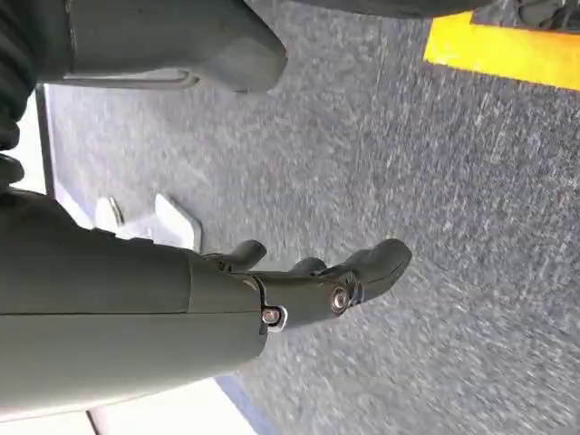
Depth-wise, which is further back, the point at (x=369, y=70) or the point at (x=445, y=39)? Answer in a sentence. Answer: Comparing the point at (x=445, y=39) and the point at (x=369, y=70), the more distant object is the point at (x=369, y=70).
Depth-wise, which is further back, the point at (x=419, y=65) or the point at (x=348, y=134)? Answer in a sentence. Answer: Comparing the point at (x=348, y=134) and the point at (x=419, y=65), the more distant object is the point at (x=348, y=134).
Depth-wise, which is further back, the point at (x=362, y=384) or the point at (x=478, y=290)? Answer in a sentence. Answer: Comparing the point at (x=478, y=290) and the point at (x=362, y=384), the more distant object is the point at (x=362, y=384).
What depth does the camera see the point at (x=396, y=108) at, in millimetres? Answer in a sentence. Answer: Seen from the camera, the point at (x=396, y=108) lies at a depth of 785 millimeters.
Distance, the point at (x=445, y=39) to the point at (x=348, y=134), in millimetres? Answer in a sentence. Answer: Going straight from the point at (x=445, y=39) to the point at (x=348, y=134) covers 285 millimeters.
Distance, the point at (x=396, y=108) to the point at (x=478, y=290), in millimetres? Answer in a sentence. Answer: The point at (x=478, y=290) lies at a distance from the point at (x=396, y=108) of about 388 millimeters.
